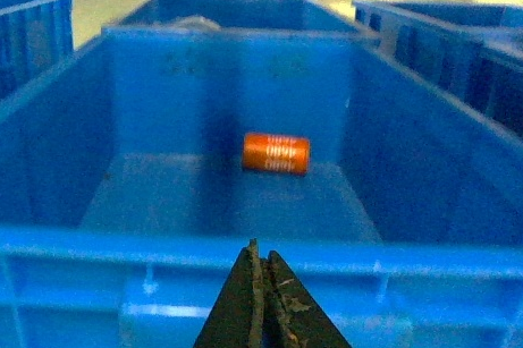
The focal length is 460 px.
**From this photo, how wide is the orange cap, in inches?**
1.7 inches

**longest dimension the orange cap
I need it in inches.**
3.0 inches

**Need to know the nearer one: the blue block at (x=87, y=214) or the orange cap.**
the blue block

